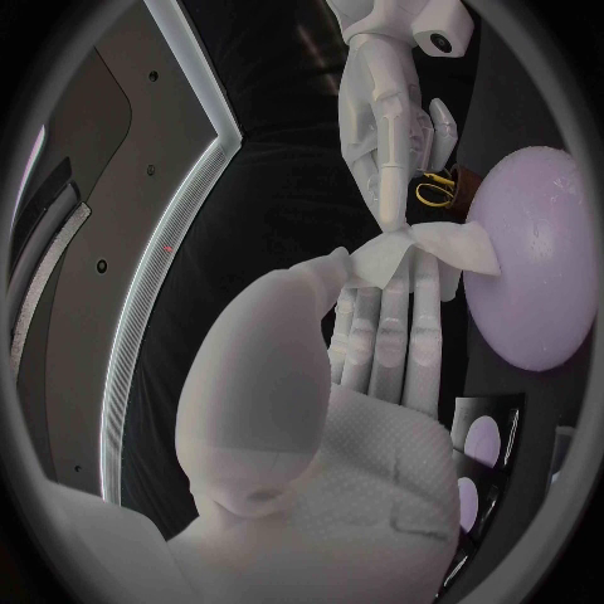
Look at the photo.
Input: Tell me the distance between the surface at (233, 201) and the surface at (327, 156). Tell me briefly.
Output: Looks like 0.644 m.
Input: distance camera the surface at (215, 227)
Tell me briefly.
Output: Roughly 1.001 m from the viewpoint.
Input: As seen in the photo, which lies farther from the camera: the surface at (331, 208) or the surface at (224, 267)? Tell me briefly.
Output: the surface at (224, 267)
Input: Estimate the distance from the camera to the surface at (233, 134). Answer in a sentence.
Output: Its depth is about 1.057 m.
